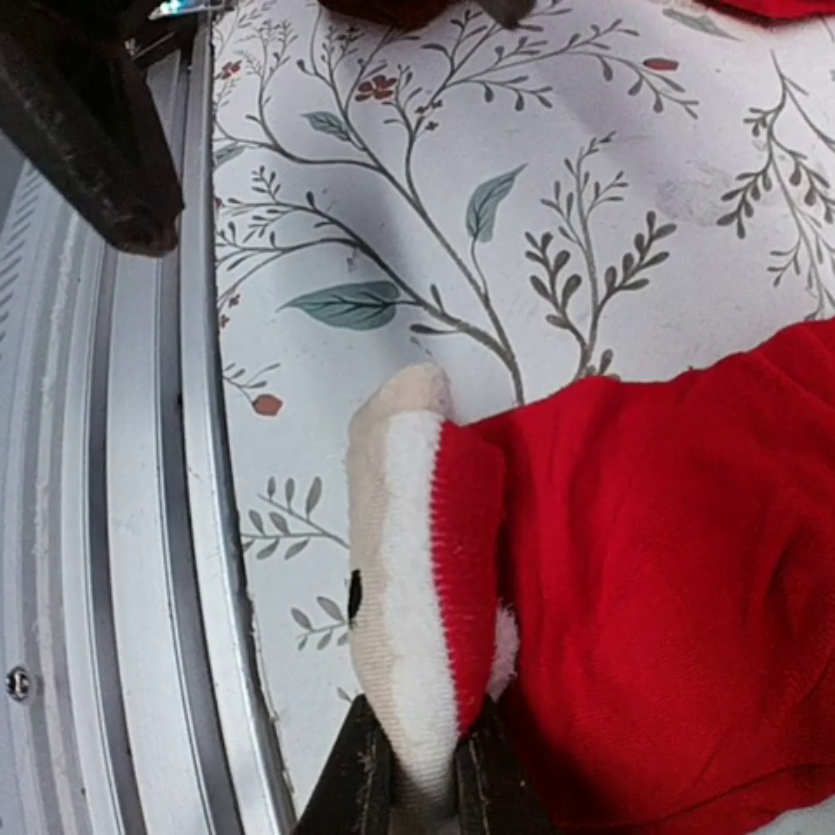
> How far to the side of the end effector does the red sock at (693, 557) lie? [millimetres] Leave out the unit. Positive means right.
43
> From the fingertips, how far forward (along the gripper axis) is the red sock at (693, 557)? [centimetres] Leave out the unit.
0.6
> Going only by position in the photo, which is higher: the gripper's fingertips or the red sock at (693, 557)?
the red sock at (693, 557)
